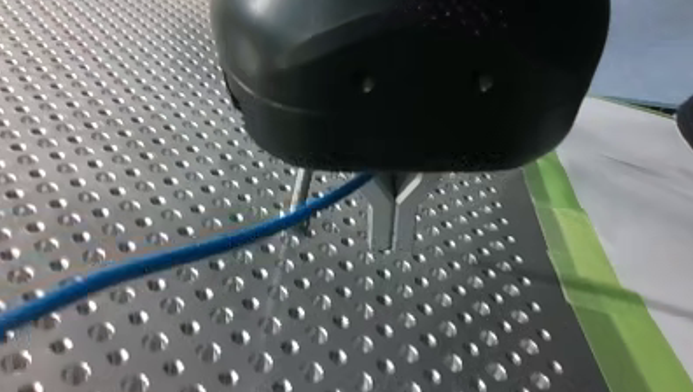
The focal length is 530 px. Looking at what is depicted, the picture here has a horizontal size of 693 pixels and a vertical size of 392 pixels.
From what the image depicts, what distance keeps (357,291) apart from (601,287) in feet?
0.50

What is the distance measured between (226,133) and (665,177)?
41.9 centimetres

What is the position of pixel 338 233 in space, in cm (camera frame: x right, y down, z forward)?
(-0.4, 2.0, 28.7)

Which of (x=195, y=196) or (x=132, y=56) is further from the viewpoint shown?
(x=132, y=56)

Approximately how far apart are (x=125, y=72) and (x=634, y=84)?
0.66 metres

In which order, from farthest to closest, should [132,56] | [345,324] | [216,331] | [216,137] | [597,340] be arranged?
[132,56]
[216,137]
[597,340]
[345,324]
[216,331]

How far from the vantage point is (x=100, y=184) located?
27.4 cm

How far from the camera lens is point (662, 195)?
469 millimetres

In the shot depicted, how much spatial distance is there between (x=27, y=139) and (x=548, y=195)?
33.8 centimetres

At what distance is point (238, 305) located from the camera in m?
0.23

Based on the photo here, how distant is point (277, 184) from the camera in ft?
1.03

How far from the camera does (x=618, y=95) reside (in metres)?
0.72

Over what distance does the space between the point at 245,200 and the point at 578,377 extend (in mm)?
189

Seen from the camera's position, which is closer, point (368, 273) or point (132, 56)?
point (368, 273)

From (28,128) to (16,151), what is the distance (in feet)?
0.09

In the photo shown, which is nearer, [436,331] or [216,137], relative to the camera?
[436,331]

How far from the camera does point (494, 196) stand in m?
0.37

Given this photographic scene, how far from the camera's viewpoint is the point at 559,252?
326 mm

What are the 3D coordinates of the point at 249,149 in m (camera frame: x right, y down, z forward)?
(-0.062, -0.030, 0.342)

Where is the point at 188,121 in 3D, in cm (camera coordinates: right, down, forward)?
(-10.5, -4.9, 35.5)

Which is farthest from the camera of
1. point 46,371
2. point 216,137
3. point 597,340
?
point 216,137

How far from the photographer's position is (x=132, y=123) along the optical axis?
0.33 m

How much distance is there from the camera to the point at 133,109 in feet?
1.15
